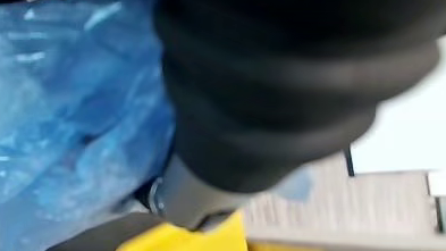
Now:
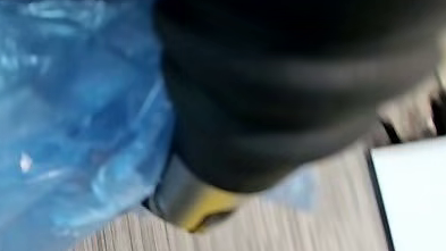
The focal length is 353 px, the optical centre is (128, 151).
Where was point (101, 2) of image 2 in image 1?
moved
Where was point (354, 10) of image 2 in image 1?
on the gripper
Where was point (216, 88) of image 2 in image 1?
on the gripper
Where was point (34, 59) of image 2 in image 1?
moved
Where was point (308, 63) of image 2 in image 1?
on the gripper
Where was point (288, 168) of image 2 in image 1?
on the gripper
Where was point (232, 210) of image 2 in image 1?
on the gripper
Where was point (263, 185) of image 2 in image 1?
on the gripper
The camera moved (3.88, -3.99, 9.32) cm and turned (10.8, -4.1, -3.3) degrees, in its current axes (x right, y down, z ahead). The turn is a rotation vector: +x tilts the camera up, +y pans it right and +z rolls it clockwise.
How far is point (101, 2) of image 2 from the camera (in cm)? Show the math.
In image 1: it moved, so can't triangulate
Estimated depth ≈ 8.3 cm
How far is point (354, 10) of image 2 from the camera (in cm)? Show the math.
In image 1: it moves with the camera, so can't triangulate
Estimated depth ≈ 4.5 cm
